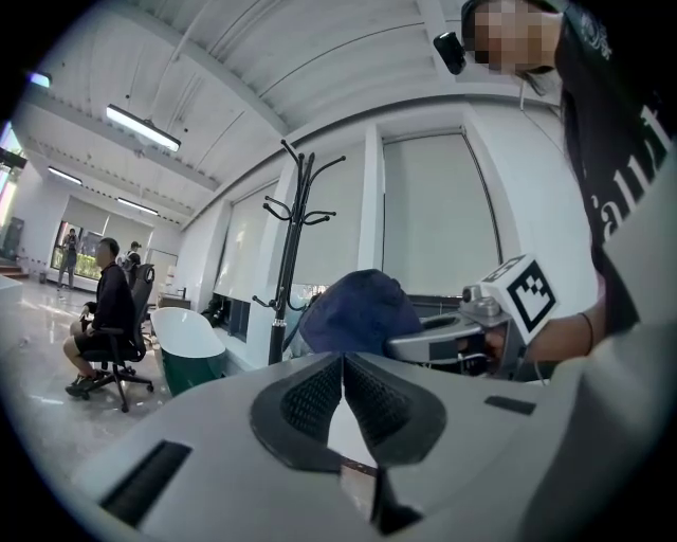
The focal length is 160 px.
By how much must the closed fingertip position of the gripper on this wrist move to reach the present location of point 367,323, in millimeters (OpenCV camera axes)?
(21, 3, 56)

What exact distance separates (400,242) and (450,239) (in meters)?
0.331

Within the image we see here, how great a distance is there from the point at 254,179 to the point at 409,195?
2.235 metres

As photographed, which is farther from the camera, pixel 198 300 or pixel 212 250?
pixel 212 250

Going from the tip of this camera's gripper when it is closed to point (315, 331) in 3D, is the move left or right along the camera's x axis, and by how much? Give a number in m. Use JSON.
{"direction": "left", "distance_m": 0.035}

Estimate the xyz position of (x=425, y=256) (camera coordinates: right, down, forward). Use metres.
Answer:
(0.551, -0.093, 0.963)

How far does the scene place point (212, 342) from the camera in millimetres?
1233

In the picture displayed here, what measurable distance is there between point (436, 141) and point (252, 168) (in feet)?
7.970

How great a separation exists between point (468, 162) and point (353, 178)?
38.05 inches

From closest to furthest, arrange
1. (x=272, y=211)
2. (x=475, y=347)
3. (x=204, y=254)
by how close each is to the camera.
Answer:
(x=475, y=347), (x=272, y=211), (x=204, y=254)

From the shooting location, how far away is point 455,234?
897mm

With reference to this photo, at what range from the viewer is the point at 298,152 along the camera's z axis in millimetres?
1613

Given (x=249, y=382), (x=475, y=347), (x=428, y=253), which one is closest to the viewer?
(x=249, y=382)

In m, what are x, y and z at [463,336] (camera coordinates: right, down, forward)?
(0.120, 0.064, 0.127)

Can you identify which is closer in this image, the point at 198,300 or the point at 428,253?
the point at 428,253

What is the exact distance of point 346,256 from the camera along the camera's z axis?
3.814ft

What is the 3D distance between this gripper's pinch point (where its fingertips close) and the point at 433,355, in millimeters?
93

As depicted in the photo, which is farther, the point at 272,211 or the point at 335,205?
the point at 335,205

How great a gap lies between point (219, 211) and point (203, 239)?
0.664 m

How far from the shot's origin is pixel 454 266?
0.870m

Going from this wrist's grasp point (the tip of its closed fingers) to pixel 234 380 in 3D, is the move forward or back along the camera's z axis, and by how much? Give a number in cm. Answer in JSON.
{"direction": "back", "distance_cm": 4.8}

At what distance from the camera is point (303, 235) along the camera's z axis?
140.9 centimetres

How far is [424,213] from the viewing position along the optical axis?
1.017 meters

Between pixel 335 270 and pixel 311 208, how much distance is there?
693 mm

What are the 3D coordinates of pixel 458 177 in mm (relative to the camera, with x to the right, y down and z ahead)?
(885, -706, 938)

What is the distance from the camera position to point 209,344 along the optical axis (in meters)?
1.175

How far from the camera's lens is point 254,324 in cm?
130.7
